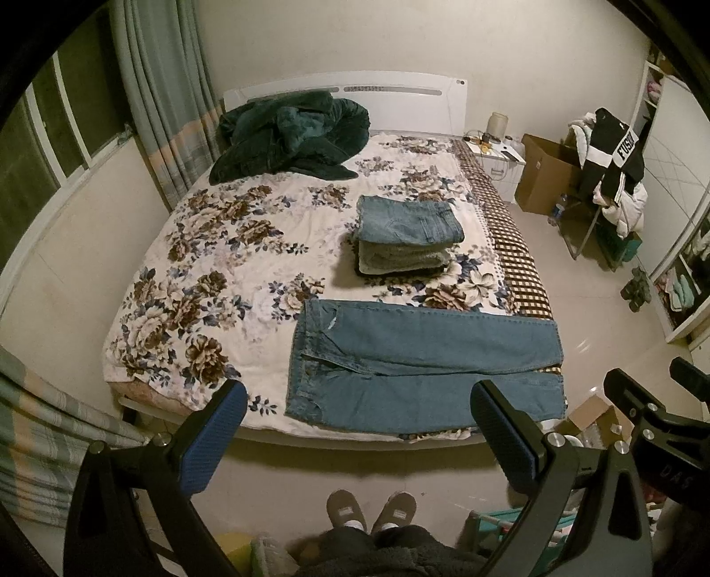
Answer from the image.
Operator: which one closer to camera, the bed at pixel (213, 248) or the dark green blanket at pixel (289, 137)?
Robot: bed
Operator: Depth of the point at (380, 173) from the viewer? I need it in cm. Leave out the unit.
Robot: 144.6
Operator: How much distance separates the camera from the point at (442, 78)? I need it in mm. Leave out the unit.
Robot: 1501
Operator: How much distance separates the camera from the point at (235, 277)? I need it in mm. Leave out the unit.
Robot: 1006
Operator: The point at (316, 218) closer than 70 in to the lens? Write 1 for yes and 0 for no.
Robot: 1
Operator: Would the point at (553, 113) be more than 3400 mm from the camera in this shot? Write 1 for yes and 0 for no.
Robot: 0
